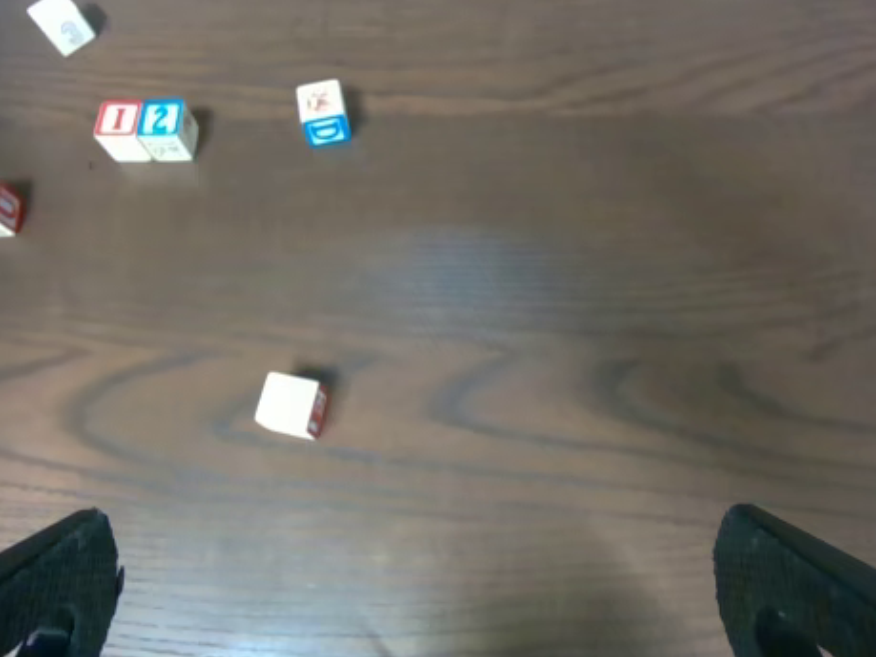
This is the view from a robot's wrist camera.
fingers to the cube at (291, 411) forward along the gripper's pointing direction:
229 millimeters.
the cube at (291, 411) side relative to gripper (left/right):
Left.
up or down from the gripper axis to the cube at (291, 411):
Down.
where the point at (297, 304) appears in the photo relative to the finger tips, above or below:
Above.
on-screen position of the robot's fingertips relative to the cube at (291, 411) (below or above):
Below.
